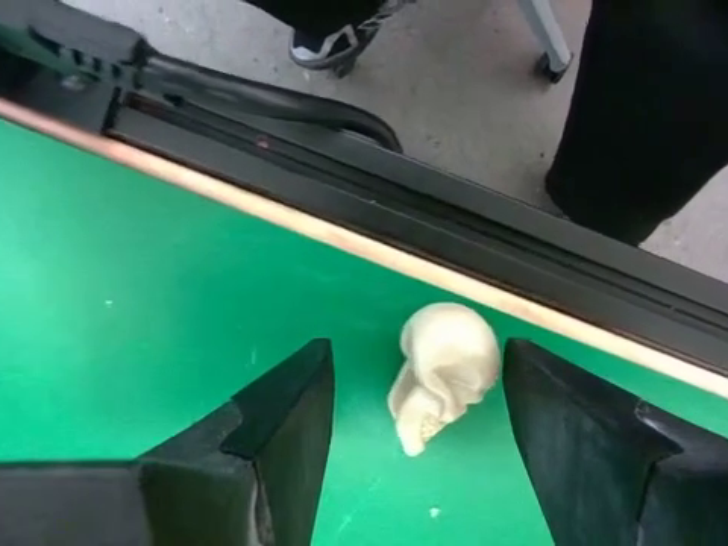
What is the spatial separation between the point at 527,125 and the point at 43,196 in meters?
0.762

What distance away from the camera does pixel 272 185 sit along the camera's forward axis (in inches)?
4.13

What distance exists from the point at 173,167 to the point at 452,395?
0.075 m

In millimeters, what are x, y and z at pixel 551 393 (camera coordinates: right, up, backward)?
(31, -20, -81)

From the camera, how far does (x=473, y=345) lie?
0.321 feet

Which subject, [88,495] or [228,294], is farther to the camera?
[228,294]

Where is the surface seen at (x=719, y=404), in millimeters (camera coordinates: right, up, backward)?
(78, -29, -105)

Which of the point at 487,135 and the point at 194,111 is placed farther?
the point at 487,135

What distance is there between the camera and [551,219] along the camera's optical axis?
10.0 centimetres

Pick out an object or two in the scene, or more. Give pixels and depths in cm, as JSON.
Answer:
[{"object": "small cream plastic skull", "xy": [448, 366], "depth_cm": 9.7}]

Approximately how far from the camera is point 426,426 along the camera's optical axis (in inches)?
3.95

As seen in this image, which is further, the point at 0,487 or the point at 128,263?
the point at 128,263

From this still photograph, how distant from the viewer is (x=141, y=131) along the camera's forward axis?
105 mm

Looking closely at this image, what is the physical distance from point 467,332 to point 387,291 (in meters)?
0.020

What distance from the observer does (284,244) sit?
108 millimetres

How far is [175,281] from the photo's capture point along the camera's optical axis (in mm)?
109

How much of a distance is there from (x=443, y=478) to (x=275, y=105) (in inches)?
3.44

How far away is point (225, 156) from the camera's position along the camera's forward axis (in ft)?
0.343
